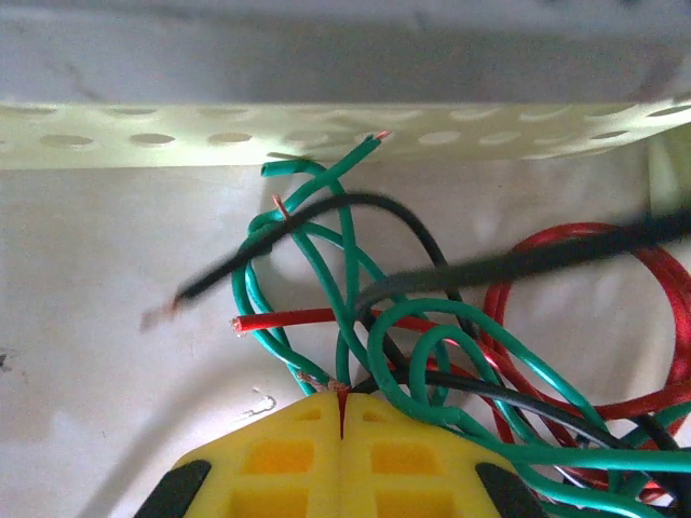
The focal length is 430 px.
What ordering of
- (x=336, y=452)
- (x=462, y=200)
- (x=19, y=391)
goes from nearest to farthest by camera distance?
(x=336, y=452)
(x=19, y=391)
(x=462, y=200)

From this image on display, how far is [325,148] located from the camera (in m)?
0.09

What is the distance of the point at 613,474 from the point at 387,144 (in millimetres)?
89

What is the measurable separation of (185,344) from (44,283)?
3.4cm

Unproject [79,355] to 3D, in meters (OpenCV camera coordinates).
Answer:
(-0.059, 0.021, 0.095)

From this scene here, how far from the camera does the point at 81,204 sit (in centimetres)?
9.8

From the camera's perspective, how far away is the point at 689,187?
0.364 ft

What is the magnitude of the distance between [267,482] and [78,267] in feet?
0.23

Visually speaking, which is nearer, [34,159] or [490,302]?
[34,159]

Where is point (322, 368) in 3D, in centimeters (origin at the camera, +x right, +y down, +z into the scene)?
(-0.4, 2.6, 10.6)

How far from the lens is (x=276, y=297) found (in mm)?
105

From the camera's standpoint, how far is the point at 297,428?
0.07m

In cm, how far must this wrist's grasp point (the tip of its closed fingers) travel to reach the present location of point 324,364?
1.6

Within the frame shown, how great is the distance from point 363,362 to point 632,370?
0.288 feet

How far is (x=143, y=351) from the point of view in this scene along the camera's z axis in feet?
0.32

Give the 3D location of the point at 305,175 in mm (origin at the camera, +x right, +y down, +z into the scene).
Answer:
(-9, -22, 109)

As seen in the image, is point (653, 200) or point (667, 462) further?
point (653, 200)

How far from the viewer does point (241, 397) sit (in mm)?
102

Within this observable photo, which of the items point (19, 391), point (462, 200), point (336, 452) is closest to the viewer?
point (336, 452)

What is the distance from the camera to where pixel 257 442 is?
71mm

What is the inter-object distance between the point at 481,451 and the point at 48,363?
0.302 feet

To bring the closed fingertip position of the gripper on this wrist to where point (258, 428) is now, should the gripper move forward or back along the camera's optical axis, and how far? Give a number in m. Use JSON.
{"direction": "back", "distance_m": 0.019}

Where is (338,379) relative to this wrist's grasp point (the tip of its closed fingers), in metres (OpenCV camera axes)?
(-0.001, -0.006, 0.008)

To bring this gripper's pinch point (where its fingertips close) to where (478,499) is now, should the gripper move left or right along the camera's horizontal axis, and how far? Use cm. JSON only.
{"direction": "right", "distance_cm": 1.8}

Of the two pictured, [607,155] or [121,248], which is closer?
[121,248]

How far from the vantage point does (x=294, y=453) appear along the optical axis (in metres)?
0.07

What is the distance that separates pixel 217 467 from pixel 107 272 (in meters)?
0.06
